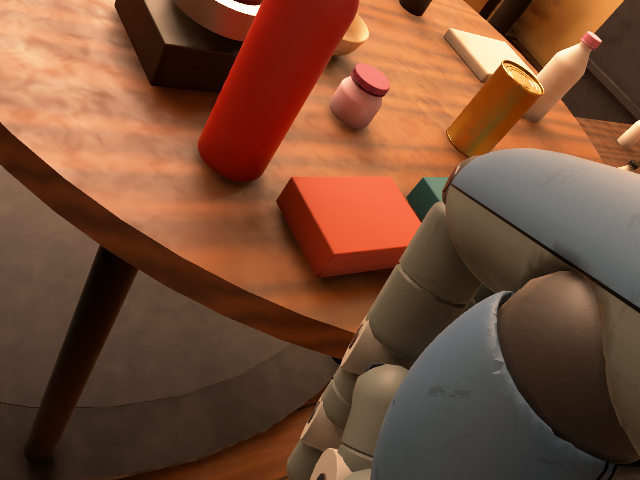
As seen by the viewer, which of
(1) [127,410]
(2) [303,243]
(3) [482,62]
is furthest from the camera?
(1) [127,410]

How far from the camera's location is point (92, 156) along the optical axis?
0.48 meters

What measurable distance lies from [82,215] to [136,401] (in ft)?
2.56

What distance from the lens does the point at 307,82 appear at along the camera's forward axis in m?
0.47

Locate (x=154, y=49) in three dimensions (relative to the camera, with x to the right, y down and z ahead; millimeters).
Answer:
(-157, -181, 558)

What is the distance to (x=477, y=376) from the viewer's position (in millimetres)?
113

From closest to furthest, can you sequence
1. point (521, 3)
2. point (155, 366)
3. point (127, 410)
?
point (127, 410), point (155, 366), point (521, 3)

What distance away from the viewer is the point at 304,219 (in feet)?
1.70

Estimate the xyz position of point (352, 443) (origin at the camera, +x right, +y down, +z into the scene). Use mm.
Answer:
(11, 67, 192)

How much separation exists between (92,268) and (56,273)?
652 millimetres

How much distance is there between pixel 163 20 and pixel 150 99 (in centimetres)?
7.8

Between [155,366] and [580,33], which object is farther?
[580,33]

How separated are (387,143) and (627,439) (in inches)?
25.24

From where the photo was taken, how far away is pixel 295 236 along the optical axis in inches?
20.86

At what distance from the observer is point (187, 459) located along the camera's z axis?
1.13 meters

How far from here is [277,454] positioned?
125.0cm

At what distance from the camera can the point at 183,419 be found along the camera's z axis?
117.5 cm

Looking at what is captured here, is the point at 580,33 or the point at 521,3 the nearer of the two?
the point at 521,3

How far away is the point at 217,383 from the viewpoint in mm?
1261

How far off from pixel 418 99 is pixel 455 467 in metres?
0.79

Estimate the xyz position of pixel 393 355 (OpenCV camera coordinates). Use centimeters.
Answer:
(2.7, 4.3, 21.7)

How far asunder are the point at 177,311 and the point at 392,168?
793 mm

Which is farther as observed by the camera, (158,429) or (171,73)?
(158,429)
